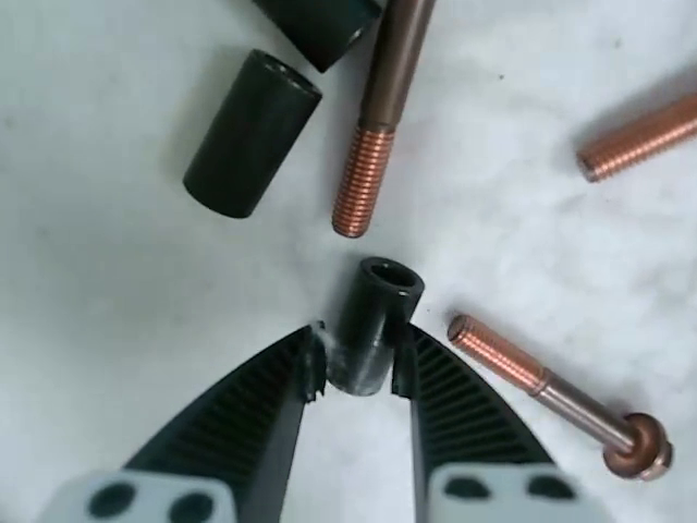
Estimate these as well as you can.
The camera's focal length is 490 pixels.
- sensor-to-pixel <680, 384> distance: 15.2 centimetres
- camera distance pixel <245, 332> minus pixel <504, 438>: 6.0 centimetres
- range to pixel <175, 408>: 16.3 centimetres
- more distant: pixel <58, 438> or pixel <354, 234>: pixel <58, 438>
